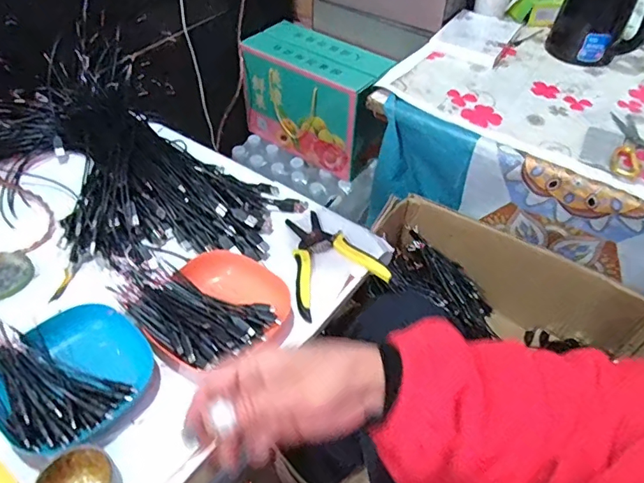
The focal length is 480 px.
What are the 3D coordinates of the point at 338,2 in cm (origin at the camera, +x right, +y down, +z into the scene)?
(3.5, -50.9, 103.1)

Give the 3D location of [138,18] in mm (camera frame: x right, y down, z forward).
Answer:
(-323, -391, 851)

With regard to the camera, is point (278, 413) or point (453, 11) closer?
point (278, 413)

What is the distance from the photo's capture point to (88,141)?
66.3 cm

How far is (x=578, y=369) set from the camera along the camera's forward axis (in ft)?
1.218

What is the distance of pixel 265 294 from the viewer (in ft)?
1.784

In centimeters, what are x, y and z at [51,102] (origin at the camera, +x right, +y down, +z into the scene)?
(-41.6, -21.3, 74.6)

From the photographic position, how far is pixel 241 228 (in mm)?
598

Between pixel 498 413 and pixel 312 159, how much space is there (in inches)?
35.28

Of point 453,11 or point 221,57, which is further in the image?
point 221,57

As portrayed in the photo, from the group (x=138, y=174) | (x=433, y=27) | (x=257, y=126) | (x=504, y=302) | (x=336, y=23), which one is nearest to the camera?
(x=138, y=174)

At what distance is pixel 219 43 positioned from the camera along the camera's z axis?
106.2cm

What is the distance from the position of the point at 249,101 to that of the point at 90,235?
2.229ft

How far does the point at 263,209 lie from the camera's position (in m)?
0.646

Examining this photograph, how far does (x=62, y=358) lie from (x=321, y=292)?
274 millimetres

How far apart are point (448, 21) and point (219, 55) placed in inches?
19.30

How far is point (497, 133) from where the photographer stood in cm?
76.5

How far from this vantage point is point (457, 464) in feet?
1.142

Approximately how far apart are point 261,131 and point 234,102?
0.096m

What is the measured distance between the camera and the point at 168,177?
623 millimetres

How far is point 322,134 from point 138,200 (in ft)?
1.815

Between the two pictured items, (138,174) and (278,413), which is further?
(138,174)

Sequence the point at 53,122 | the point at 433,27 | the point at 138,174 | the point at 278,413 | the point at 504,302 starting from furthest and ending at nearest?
the point at 433,27 > the point at 504,302 > the point at 53,122 > the point at 138,174 > the point at 278,413
